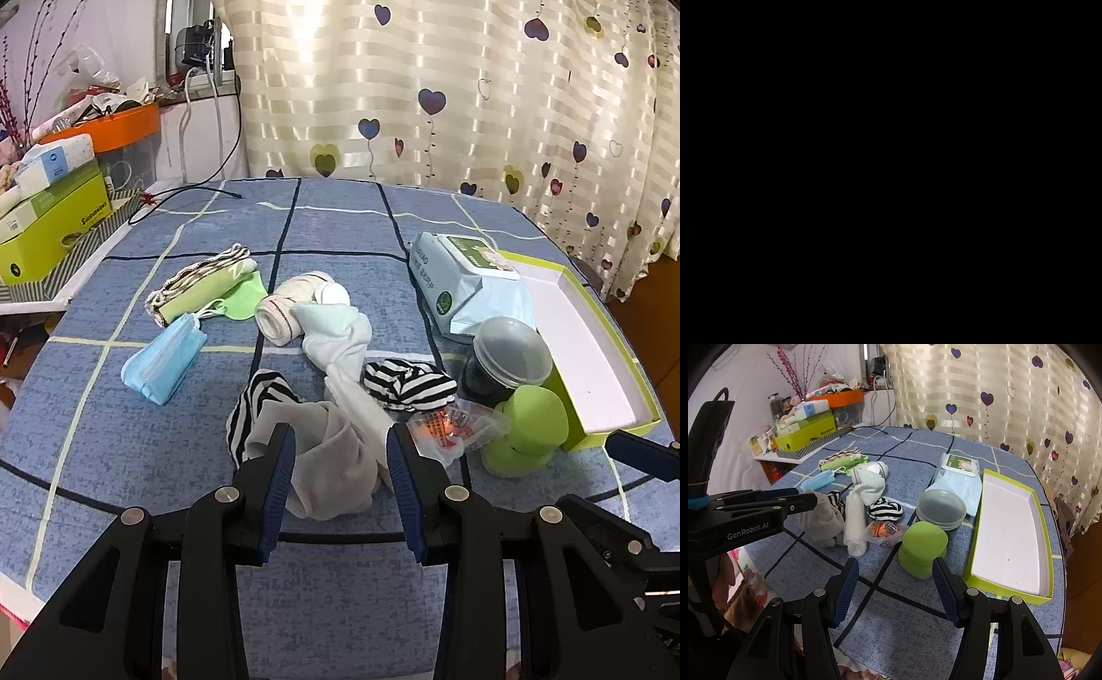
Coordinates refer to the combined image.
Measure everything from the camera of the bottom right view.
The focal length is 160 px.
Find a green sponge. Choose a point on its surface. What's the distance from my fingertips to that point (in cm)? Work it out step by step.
Where the fingertips would meet: at (896, 563), depth ≈ 12.9 cm
Green sponge: at (922, 549), depth ≈ 16.7 cm
Forward = object depth - fingertip depth = 16.7 - 12.9 = 3.8 cm
Right of the fingertips ≈ 2.9 cm
Down from the fingertips ≈ -0.5 cm
Distance = √(forward² + right² + down²) = √(3.8² + 2.9² + (-0.5)²) = 4.8 cm
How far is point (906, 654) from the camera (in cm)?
13.2
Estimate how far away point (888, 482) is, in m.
0.34
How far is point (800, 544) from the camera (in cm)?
23.9
